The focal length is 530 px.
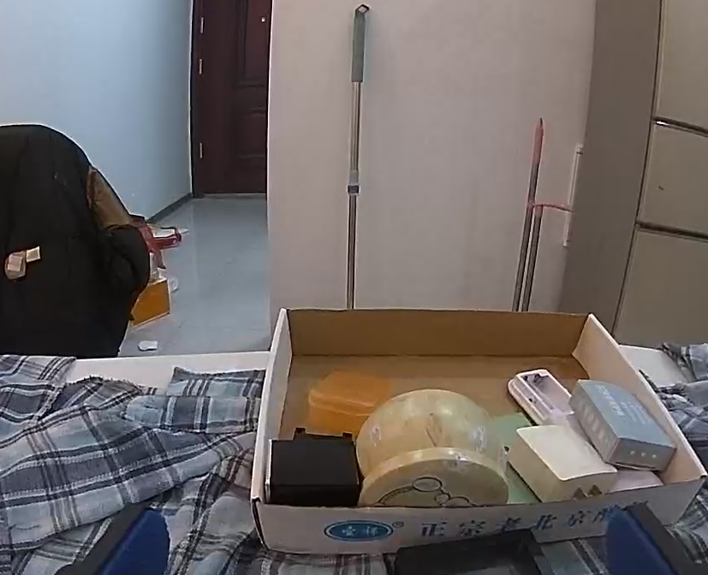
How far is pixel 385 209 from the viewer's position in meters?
1.594

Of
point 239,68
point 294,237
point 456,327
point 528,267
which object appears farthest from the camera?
point 239,68

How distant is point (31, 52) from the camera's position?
1929 millimetres

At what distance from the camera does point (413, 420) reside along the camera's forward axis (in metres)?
0.224

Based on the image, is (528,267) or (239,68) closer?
(528,267)

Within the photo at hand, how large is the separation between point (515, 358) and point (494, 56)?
1.291m

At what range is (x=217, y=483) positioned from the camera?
0.891ft

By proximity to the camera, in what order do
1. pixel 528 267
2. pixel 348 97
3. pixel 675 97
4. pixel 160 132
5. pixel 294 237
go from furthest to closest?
pixel 160 132
pixel 294 237
pixel 348 97
pixel 528 267
pixel 675 97

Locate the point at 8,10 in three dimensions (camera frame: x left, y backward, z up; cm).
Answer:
(150.2, -168.9, 125.7)

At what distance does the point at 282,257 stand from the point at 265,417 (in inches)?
56.08

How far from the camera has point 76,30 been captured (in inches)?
89.54

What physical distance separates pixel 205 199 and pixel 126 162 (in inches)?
48.77

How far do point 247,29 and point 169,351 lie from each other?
297.0 centimetres

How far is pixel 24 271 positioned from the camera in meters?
1.141

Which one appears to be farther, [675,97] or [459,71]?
[459,71]

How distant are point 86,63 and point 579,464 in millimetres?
3037

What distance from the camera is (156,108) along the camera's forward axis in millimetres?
3442

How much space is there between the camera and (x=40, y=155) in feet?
3.739

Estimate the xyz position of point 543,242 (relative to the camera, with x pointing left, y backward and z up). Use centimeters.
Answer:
(-59.8, -160.0, 15.3)

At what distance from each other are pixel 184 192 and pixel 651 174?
3801 millimetres

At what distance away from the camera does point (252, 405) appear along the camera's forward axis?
13.40 inches

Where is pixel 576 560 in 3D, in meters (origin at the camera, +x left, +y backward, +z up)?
(-0.115, -0.229, -0.139)
